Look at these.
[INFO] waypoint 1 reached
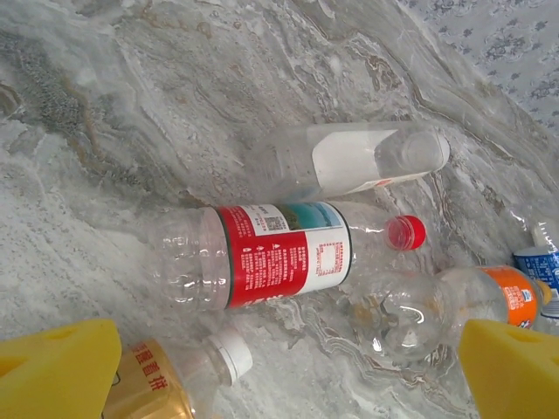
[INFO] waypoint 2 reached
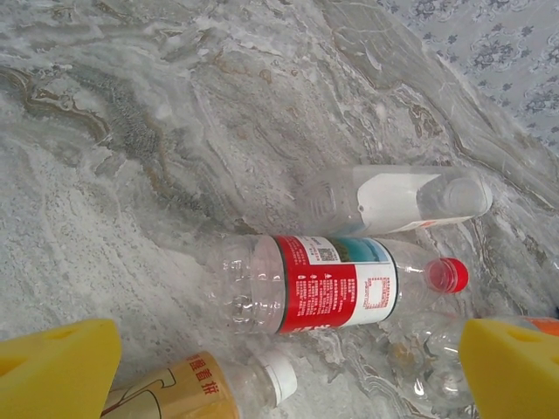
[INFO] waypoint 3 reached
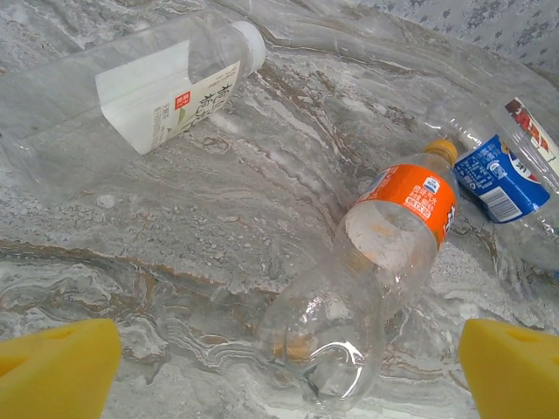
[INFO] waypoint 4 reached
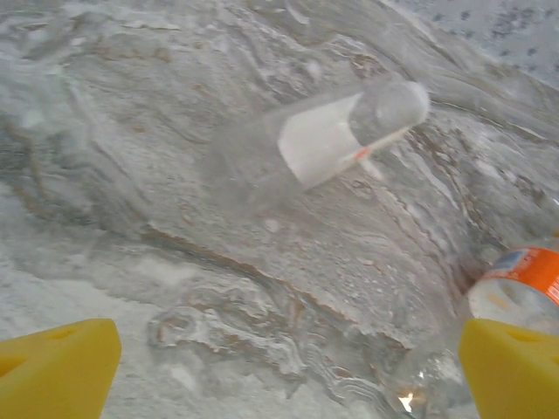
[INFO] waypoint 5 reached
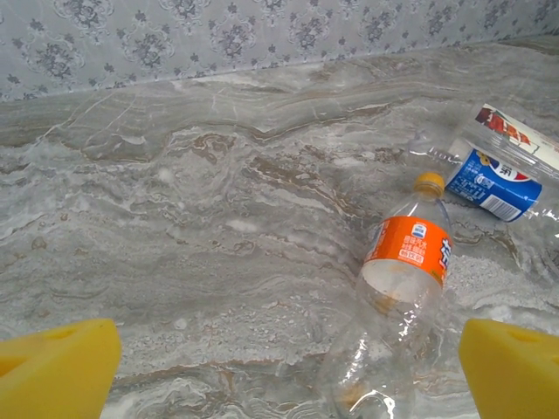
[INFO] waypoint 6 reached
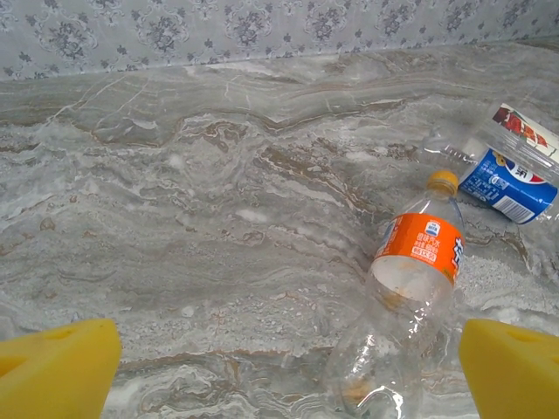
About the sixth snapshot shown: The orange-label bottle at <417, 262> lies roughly 21.0 centimeters from the fingertips.
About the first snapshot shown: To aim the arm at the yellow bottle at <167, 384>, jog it 5.9 centimeters left and 7.8 centimeters down.
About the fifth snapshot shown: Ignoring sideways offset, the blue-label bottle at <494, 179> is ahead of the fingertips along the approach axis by 26.5 centimeters.
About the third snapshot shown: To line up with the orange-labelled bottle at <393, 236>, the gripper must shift right.
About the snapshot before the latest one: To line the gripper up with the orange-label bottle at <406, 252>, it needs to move 9.9 centimeters right.
